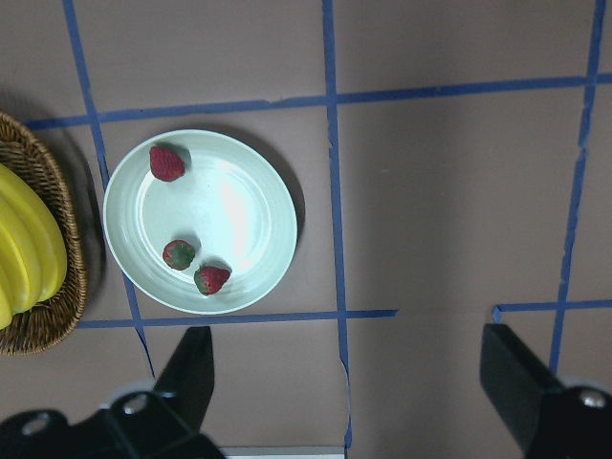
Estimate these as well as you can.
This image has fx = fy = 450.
Relative to my fingers, the strawberry @ (166, 164) is on my left.
Compared with the fingertips, the plate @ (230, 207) sits off to the side by 10.4 centimeters to the left.
The along-axis distance from the fingertips to the strawberry @ (166, 164) works out to 27.6 centimeters.
